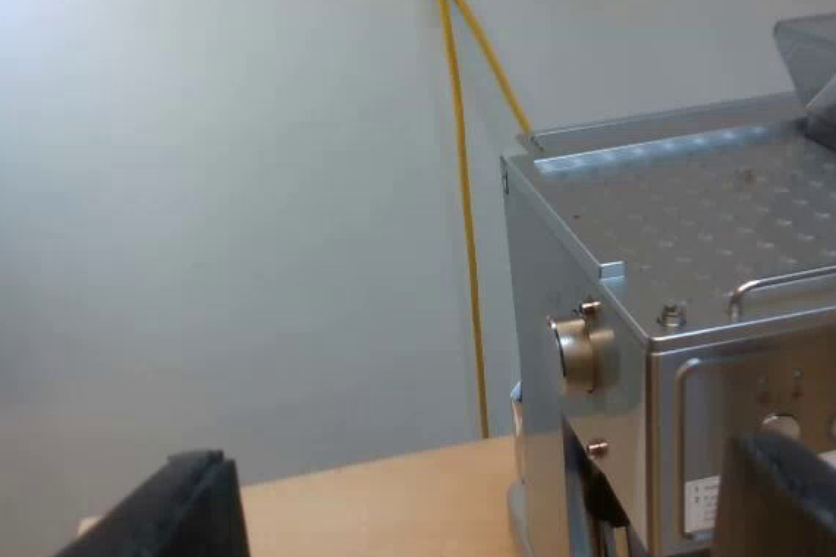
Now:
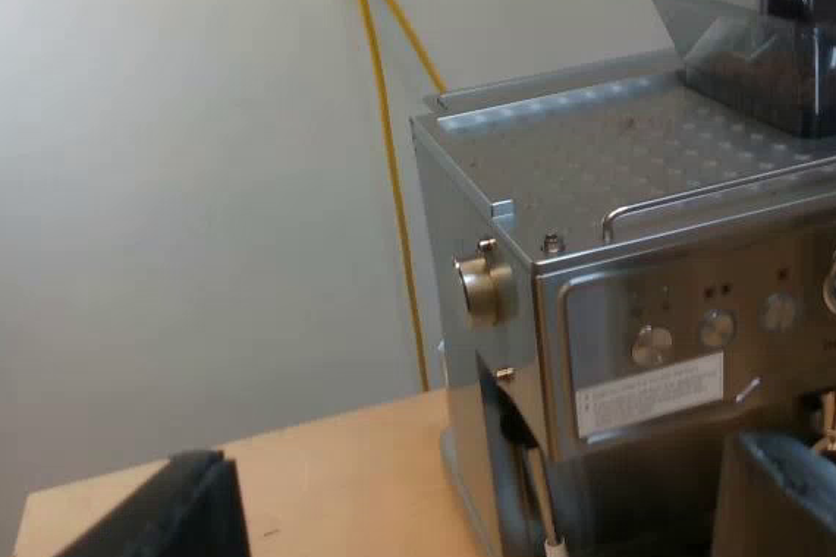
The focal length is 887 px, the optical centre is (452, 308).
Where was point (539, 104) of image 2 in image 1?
[643, 150]
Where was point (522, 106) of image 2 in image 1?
[625, 151]
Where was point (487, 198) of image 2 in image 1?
[594, 257]
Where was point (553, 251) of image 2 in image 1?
[672, 325]
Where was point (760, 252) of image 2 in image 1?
out of view
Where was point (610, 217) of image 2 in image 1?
[740, 291]
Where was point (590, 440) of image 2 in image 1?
[697, 537]
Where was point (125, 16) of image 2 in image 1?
[208, 34]
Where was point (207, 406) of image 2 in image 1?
[263, 428]
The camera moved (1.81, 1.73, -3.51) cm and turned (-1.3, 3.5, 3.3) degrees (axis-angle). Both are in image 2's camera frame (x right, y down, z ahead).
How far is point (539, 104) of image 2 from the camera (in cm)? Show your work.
In image 1: (643, 150)
Lens distortion: small
With the camera's turn undone = (643, 150) rotated by (1.3, -3.5, -3.3) degrees = (578, 122)
Shift in x = 578 - 539 = 39 px
Pixels from centre = 578 - 452 = 126 px
Depth = (focal length · move right - pixels from centre · move ahead) / shift = (887 · 1.81 - 126 · (-3.51)) / 39 = (1605.47 - (-442.26)) / 39 = 2047.73 / 39 = 52.5 cm
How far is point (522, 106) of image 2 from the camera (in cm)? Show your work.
In image 1: (625, 151)
Lens distortion: small
With the camera's turn undone = (625, 151) rotated by (1.3, -3.5, -3.3) degrees = (560, 124)
Shift in x = 560 - 522 = 38 px
Pixels from centre = 560 - 452 = 108 px
Depth = (focal length · move right - pixels from centre · move ahead) / shift = (887 · 1.81 - 108 · (-3.51)) / 38 = (1605.47 - (-379.08)) / 38 = 1984.55 / 38 = 52.2 cm
